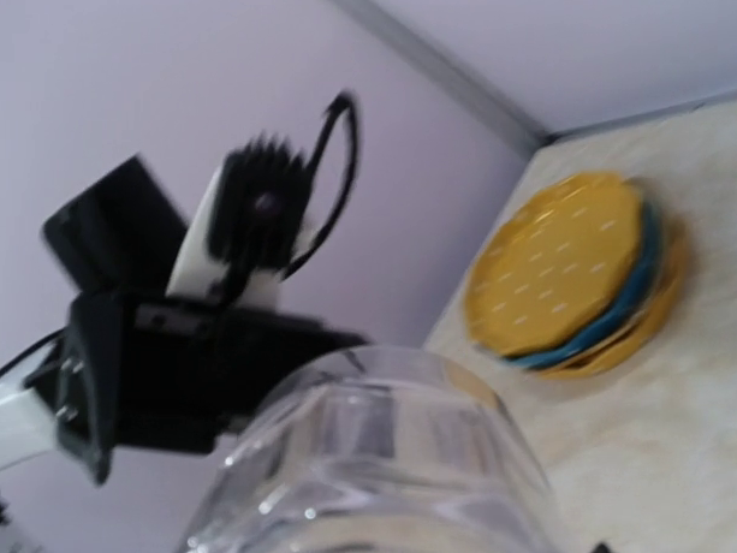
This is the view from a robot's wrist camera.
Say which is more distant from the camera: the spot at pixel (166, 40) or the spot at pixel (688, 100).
spot at pixel (166, 40)
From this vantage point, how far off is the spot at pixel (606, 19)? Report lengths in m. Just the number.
0.588
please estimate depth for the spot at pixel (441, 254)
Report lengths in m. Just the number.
0.845
